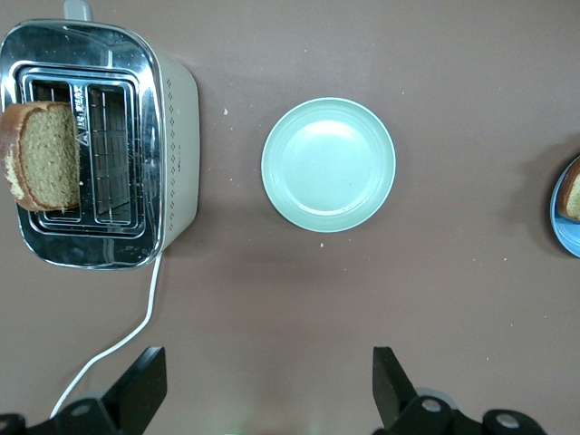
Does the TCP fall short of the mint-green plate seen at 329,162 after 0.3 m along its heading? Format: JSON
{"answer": true}
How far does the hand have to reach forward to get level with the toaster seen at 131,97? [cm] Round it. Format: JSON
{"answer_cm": 19}
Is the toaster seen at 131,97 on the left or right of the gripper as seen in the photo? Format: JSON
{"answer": "left"}
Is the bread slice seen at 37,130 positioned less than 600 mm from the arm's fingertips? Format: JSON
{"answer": true}
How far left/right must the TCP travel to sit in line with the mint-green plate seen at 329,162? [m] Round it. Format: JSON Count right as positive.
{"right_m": 0.06}
